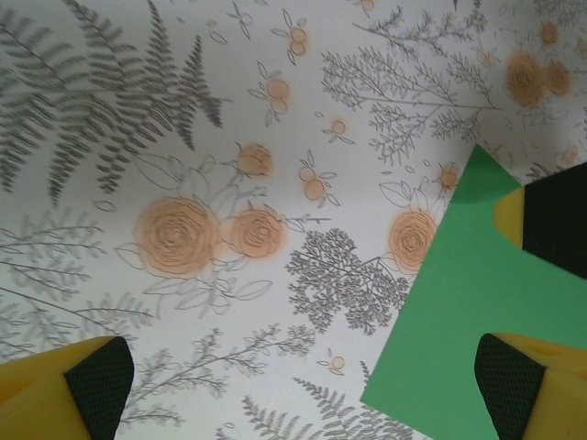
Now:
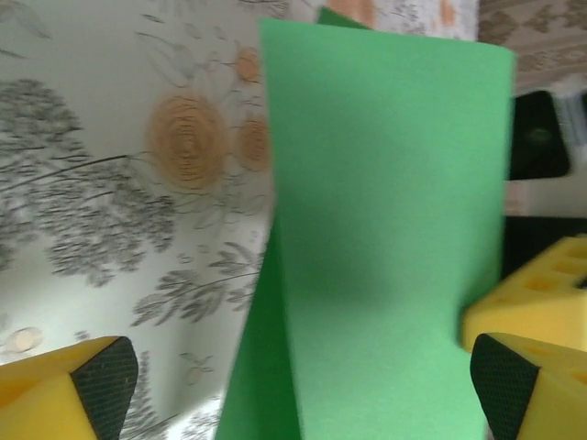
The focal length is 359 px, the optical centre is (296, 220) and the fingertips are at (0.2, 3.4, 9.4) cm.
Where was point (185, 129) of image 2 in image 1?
[411, 232]
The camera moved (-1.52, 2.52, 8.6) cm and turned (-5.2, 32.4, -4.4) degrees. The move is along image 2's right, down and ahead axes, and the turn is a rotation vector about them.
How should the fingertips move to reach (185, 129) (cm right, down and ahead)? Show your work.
Match in image 1: (411, 232)
Lens distortion: small
With the camera's turn undone = (411, 232) rotated by (5.2, -32.4, 4.4) degrees = (202, 199)
Disparity in y = 199 - 129 = 70 px
Pixels from centre = 199 - 220 = -21 px
Depth = (focal length * move down - pixels from centre * move ahead) / disparity = (359 * 2.52 - (-21) * 8.6) / 70 = (904.68 - (-180.6)) / 70 = 1085.28 / 70 = 15.5 cm
Right of the camera = (x - centre x) * depth / focal length = (185 - 296) * 15.5 / 359 = -4.8 cm
Down from the camera = (y - centre y) * depth / focal length = (129 - 220) * 15.5 / 359 = -3.9 cm
Offset = (right, down, depth) - fingertips = (-4.8, -3.9, 15.5) - (0.2, 3.4, 9.4) = (-5.0, -7.3, 6.1) cm
Is that point where the fingertips would close? no
